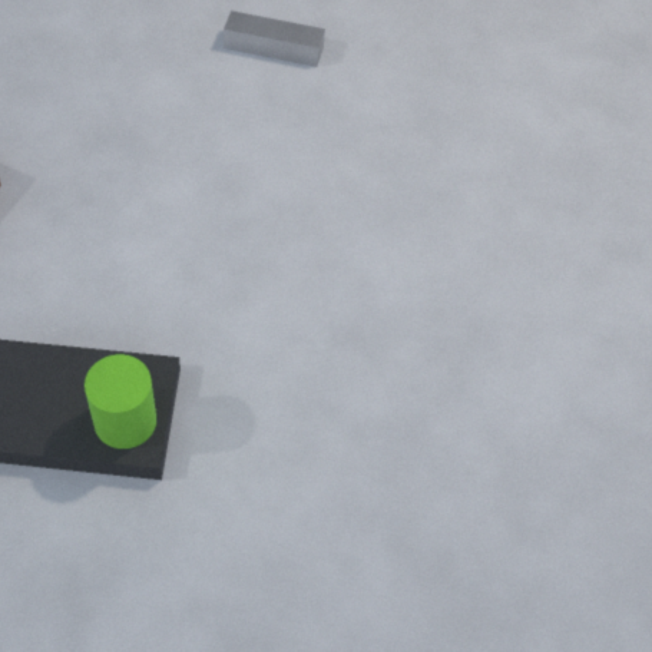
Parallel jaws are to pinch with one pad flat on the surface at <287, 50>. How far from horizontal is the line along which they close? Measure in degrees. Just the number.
0
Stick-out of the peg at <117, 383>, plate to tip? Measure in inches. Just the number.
1.6
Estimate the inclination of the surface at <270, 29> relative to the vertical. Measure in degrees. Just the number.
90
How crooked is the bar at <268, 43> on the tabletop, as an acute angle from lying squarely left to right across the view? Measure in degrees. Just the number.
13
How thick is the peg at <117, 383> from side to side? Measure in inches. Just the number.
1.3
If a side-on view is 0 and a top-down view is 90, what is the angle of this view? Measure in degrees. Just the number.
58
